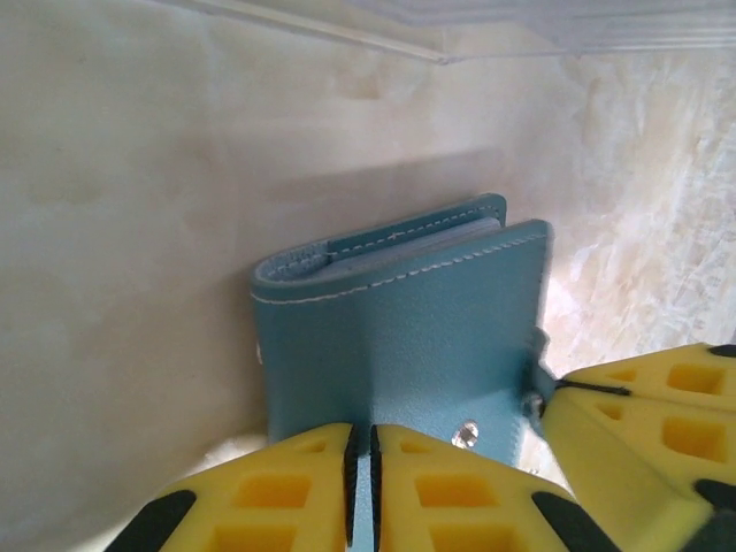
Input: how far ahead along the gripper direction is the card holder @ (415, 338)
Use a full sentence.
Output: The along-axis distance from the fingertips to the card holder @ (415, 338) works out to 9 mm.
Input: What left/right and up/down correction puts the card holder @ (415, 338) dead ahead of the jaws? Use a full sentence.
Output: To center the card holder @ (415, 338) on the tool axis, the gripper moves 10 mm to the right and 21 mm up.
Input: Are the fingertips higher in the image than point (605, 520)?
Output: Yes.
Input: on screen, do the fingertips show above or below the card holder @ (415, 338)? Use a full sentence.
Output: In the shot, the fingertips are below the card holder @ (415, 338).
